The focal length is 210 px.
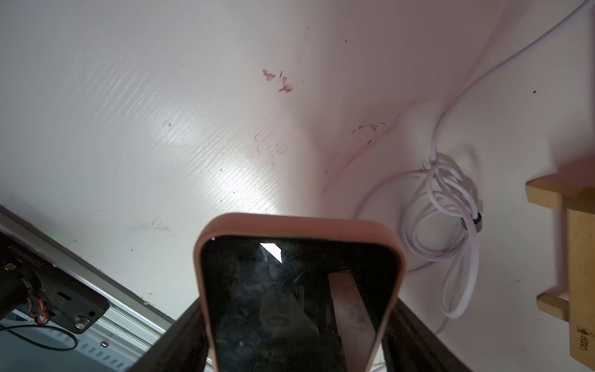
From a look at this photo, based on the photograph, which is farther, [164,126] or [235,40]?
[164,126]

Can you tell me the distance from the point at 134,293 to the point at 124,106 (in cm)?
20.9

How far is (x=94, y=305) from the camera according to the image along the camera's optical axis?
25.6 centimetres

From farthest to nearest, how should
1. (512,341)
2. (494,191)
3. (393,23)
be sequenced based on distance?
(512,341), (494,191), (393,23)

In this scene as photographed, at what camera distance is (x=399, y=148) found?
0.18 meters

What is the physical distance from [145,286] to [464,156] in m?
0.36

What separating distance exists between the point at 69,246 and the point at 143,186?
0.405 feet

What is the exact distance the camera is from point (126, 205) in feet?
0.68

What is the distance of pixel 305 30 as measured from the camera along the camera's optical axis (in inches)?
5.88

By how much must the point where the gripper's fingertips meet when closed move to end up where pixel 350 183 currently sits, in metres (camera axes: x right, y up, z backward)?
(0.051, 0.052, -0.099)

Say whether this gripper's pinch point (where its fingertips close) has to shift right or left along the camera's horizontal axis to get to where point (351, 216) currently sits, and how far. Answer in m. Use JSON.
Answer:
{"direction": "right", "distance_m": 0.056}

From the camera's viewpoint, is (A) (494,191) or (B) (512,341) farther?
(B) (512,341)

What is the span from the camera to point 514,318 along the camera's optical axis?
266mm

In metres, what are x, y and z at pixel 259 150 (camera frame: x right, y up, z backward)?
(-0.032, 0.028, -0.183)

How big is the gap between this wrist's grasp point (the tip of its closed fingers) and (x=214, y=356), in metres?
0.05

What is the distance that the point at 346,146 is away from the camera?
0.18 meters

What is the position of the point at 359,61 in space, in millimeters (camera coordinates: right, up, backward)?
(48, 86, -157)

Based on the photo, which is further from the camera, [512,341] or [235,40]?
[512,341]

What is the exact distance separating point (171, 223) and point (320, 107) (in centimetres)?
18.2

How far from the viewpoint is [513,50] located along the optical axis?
0.15 metres

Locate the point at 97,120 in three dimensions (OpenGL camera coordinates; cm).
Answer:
(-16.6, 5.1, -17.5)

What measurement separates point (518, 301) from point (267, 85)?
371mm

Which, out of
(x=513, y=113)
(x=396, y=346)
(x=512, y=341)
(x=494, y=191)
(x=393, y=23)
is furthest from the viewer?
(x=512, y=341)

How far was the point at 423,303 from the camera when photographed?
0.842ft

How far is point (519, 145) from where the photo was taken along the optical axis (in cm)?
18.0

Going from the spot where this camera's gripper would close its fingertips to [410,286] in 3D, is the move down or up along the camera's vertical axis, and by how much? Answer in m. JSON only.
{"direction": "down", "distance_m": 0.062}

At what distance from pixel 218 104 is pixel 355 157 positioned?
12.3cm
